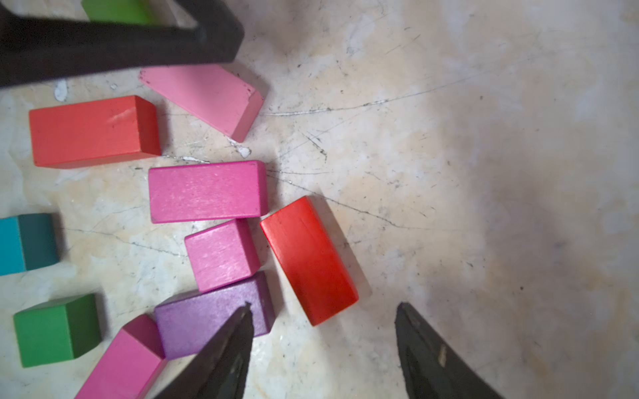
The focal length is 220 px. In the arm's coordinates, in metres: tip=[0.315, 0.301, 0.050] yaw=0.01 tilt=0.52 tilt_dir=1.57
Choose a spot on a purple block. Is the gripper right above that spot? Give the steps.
Purple block: pixel (207, 318)
Spot straight below the gripper: (321, 301)
Gap right in the picture ≈ -0.063 m
Gap up in the picture ≈ -0.010 m
Picture right, in the arm's axes = (cos(yaw), sin(yaw)) = (cos(0.01), sin(0.01)) = (1.000, 0.010)
Picture up, in the arm's axes = (-sin(yaw), cos(yaw)) = (-0.010, 1.000)
Move = gap right × picture right + gap up × picture up = -0.063 × (1.000, 0.010) + (-0.010) × (-0.010, 1.000) = (-0.063, -0.011) m
Goal = tip + move = (0.315, 0.301) + (-0.063, -0.011) = (0.252, 0.290) m
Length of the move = √((-0.063)² + (-0.011)²) = 0.064 m
Lined up (within 0.02 m)? 0.064 ≥ 0.02, so no
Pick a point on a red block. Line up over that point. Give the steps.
Red block: pixel (308, 258)
Spot straight below the gripper: (321, 301)
Gap right in the picture ≈ -0.007 m
Gap up in the picture ≈ 0.021 m
Picture right, in the arm's axes = (cos(yaw), sin(yaw)) = (cos(0.01), sin(0.01)) = (1.000, 0.010)
Picture up, in the arm's axes = (-sin(yaw), cos(yaw)) = (-0.010, 1.000)
Move = gap right × picture right + gap up × picture up = -0.007 × (1.000, 0.010) + 0.021 × (-0.010, 1.000) = (-0.007, 0.021) m
Goal = tip + move = (0.315, 0.301) + (-0.007, 0.021) = (0.308, 0.322) m
Length of the move = √((-0.007)² + 0.021²) = 0.022 m
Lined up before moving (within 0.02 m)? 0.022 ≥ 0.02, so no
